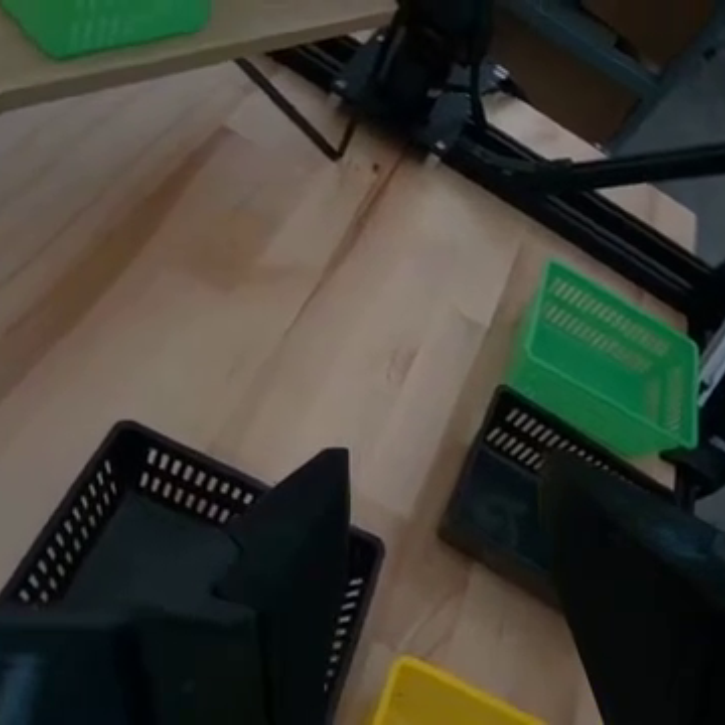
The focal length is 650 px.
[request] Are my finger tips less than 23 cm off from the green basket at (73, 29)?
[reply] no
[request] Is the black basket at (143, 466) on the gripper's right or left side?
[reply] From what I can see, left.
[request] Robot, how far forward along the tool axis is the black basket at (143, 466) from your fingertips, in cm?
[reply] 21.1 cm from the fingertips.
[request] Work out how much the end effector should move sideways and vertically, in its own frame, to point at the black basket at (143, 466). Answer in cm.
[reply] Move the gripper 14.4 cm to the left and 11.2 cm down.
